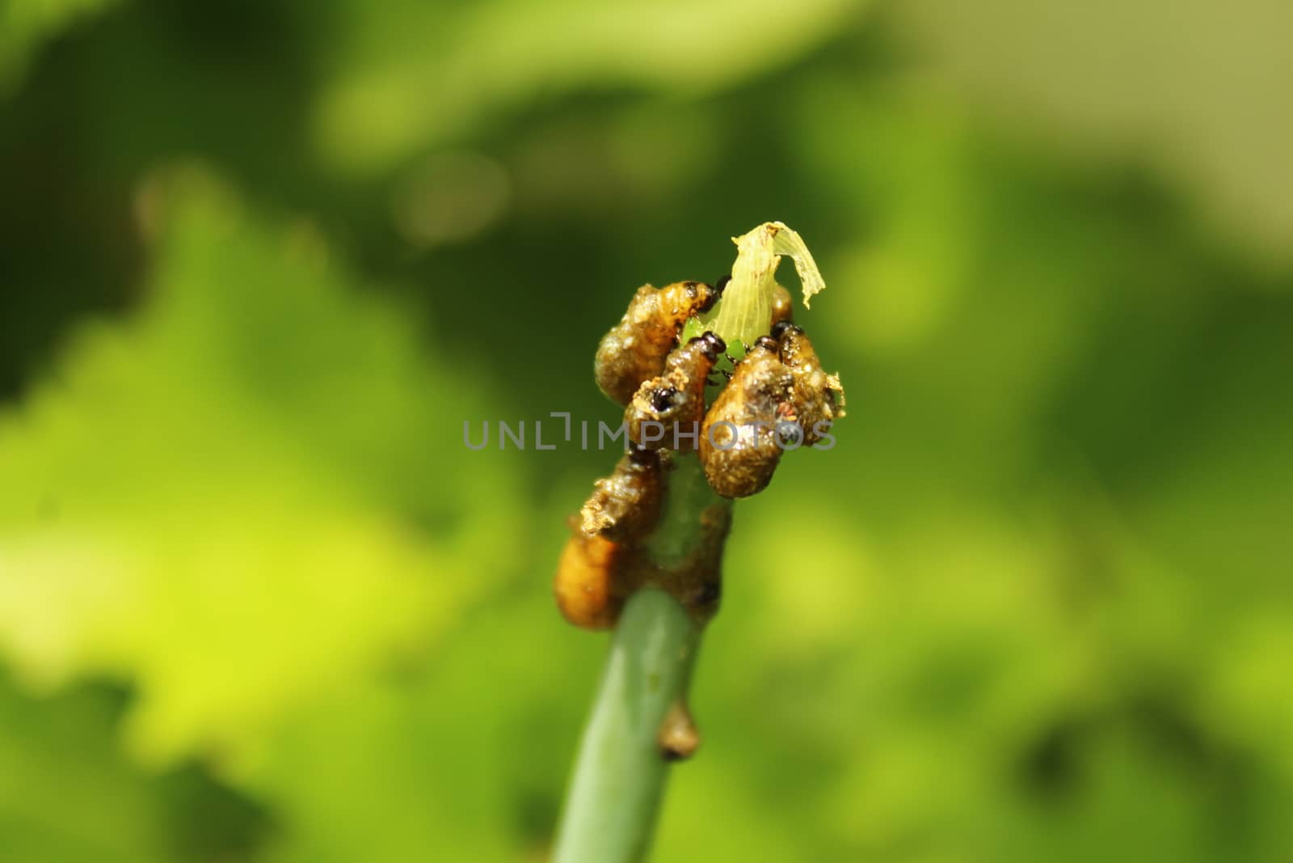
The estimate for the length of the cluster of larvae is eighteen millimetres.
